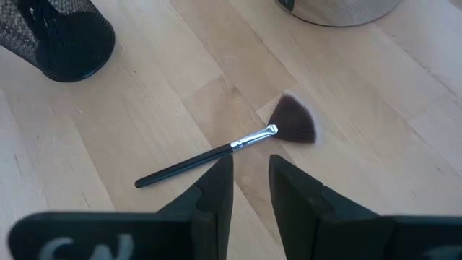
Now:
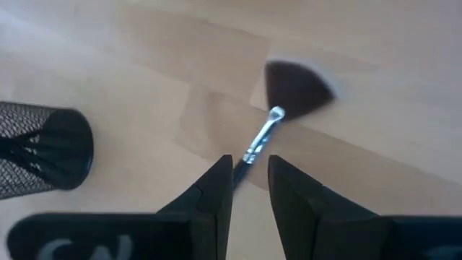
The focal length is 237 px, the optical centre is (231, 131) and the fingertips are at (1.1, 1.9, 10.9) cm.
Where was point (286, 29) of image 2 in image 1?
[309, 81]
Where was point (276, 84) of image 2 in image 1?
[282, 110]
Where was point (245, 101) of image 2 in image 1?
[254, 108]
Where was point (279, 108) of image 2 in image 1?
[275, 127]
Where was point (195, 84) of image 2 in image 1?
[226, 74]
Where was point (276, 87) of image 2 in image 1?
[281, 113]
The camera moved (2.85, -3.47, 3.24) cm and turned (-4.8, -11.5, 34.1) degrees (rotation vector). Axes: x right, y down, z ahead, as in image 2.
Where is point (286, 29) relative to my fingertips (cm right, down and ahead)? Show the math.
Match in image 1: (309, 81)
Lens distortion: small
With the camera's turn undone = (309, 81) rotated by (4.8, 11.5, -34.1) degrees = (313, 2)
Disparity in x = 313 - 286 = 27 px
Pixels from centre = 313 - 231 = 82 px
Depth = (focal length * move right - pixels from centre * move ahead) / disparity = (237 * 2.85 - 82 * 3.24) / 27 = (675.45 - 265.68) / 27 = 409.77 / 27 = 15.2 cm
Right of the camera = (x - centre x) * depth / focal length = (286 - 231) * 15.2 / 237 = 3.5 cm
Down from the camera = (y - centre y) * depth / focal length = (29 - 131) * 15.2 / 237 = -6.5 cm
From the fingertips = (right, down, depth) - fingertips = (3.5, -6.5, 15.2) - (1.1, 1.9, 10.9) = (2.4, -8.4, 4.3) cm
Between the fingers? no
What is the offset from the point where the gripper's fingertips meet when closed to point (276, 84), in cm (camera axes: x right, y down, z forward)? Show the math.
Match in image 1: (282, 110)
Lens distortion: small
With the camera's turn undone = (282, 110) rotated by (4.8, 11.5, -34.1) degrees = (304, 48)
Disparity in y = 48 - 84 = -36 px
Pixels from centre = 48 - 131 = -83 px
Depth = (focal length * move down - pixels from centre * move ahead) / disparity = (237 * (-3.47) - (-83) * 3.24) / (-36) = (-822.39 - (-268.92)) / (-36) = -553.47 / (-36) = 15.4 cm
Right of the camera = (x - centre x) * depth / focal length = (276 - 231) * 15.4 / 237 = 2.9 cm
Down from the camera = (y - centre y) * depth / focal length = (84 - 131) * 15.4 / 237 = -3.1 cm
From the fingertips = (right, down, depth) - fingertips = (2.9, -3.1, 15.4) - (1.1, 1.9, 10.9) = (1.8, -5.0, 4.5) cm
Between the fingers? no
